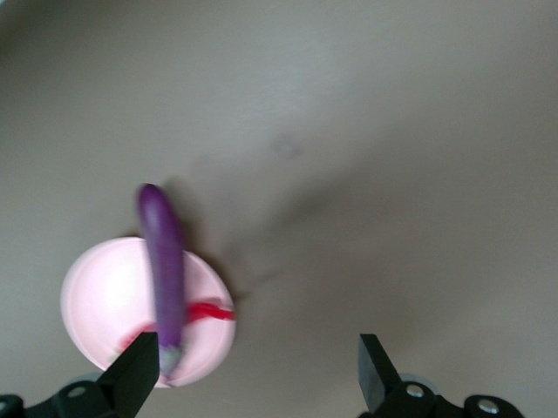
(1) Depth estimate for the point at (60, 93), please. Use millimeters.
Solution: approx. 357 millimeters
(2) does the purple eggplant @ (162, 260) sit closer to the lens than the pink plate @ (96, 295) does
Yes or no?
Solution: yes
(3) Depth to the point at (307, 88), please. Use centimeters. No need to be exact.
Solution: approx. 35 centimeters
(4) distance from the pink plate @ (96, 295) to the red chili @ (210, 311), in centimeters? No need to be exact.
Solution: approx. 14 centimeters
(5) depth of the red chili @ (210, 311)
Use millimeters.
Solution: approx. 395 millimeters
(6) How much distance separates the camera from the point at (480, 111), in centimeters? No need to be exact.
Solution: approx. 35 centimeters
